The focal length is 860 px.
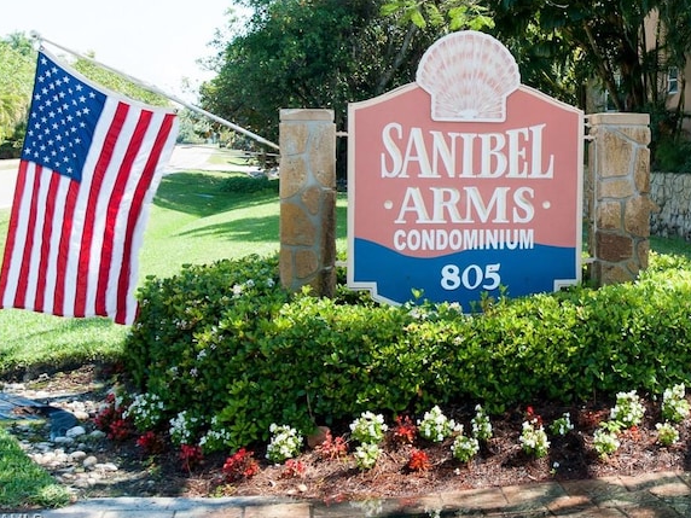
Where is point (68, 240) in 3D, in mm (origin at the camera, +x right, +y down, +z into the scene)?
(-1683, -110, 5225)

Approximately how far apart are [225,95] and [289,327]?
74.8 ft

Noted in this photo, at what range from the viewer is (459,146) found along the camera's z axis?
5.66m

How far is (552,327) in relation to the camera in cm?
492

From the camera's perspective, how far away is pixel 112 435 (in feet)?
17.1

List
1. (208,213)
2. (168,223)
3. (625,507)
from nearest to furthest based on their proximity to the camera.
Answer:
(625,507), (168,223), (208,213)

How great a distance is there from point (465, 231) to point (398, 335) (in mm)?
1249

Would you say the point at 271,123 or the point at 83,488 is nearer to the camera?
the point at 83,488

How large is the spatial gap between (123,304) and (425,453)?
6.88 ft

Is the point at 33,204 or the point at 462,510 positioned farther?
the point at 33,204

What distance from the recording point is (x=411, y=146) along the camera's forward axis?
5609mm

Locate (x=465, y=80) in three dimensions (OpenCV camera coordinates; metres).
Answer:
(0.78, -1.16, 5.62)

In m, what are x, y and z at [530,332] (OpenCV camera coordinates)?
(1.04, 0.41, 4.86)

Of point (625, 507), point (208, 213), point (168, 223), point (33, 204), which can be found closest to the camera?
point (625, 507)

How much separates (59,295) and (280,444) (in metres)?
1.76

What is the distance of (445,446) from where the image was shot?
459 cm

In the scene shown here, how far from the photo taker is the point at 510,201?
580cm

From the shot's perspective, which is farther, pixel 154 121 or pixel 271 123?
pixel 271 123

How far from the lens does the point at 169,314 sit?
5.60 m

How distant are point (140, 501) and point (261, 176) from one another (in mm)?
31615

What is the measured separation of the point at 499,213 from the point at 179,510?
295 centimetres

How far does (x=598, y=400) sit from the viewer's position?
4.97 meters

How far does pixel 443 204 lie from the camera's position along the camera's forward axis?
5.70 meters
